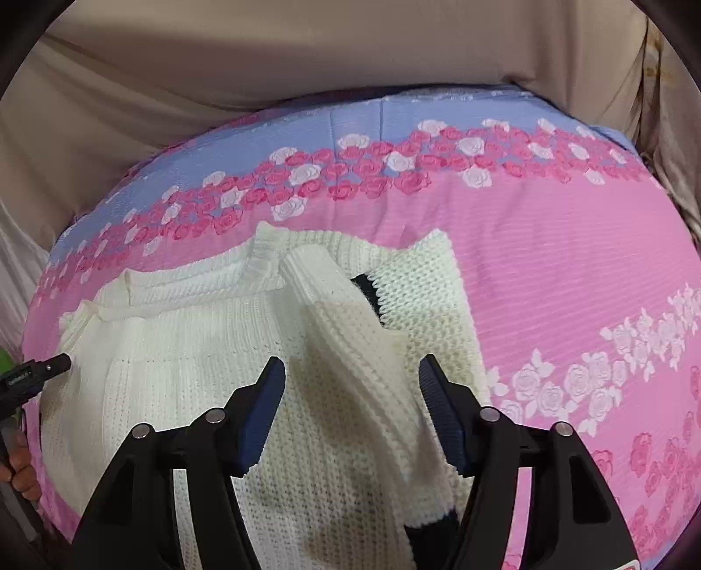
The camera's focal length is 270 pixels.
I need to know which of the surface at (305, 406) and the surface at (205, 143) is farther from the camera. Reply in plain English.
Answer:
My answer is the surface at (205, 143).
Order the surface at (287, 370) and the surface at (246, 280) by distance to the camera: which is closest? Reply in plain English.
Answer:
That would be the surface at (287, 370).
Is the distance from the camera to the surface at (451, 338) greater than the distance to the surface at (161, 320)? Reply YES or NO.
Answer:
NO
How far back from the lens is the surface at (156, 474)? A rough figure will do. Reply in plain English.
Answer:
49 millimetres from the camera.
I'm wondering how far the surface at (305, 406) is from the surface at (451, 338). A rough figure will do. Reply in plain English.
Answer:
About 84 millimetres apart.
